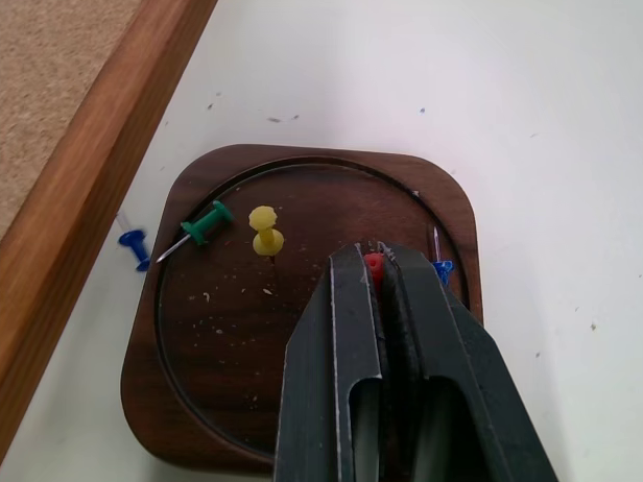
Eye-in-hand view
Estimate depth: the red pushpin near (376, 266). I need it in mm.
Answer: 87 mm
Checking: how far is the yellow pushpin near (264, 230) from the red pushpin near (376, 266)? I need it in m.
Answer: 0.026 m
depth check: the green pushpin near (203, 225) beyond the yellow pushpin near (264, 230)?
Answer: yes
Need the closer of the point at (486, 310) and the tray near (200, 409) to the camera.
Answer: the tray near (200, 409)
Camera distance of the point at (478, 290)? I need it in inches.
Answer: 4.6 in
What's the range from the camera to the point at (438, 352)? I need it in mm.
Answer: 62 mm
